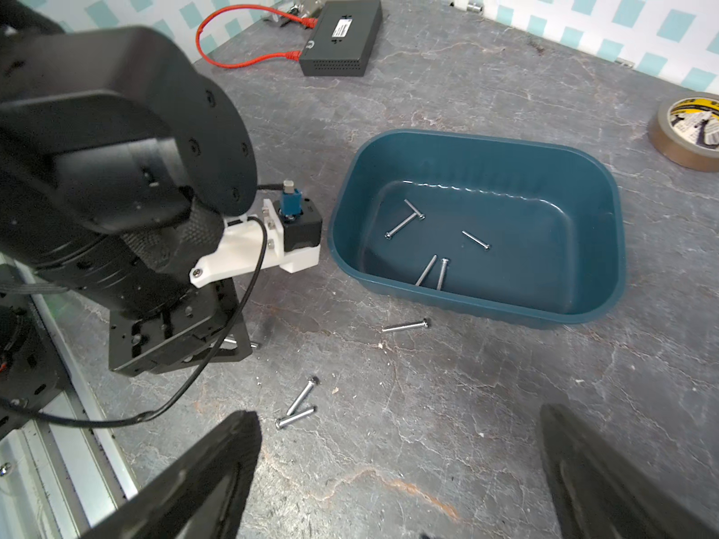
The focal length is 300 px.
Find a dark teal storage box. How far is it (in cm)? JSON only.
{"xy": [486, 163], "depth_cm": 33.7}
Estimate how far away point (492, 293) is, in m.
0.30
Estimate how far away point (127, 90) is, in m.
0.11
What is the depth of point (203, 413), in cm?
27.8
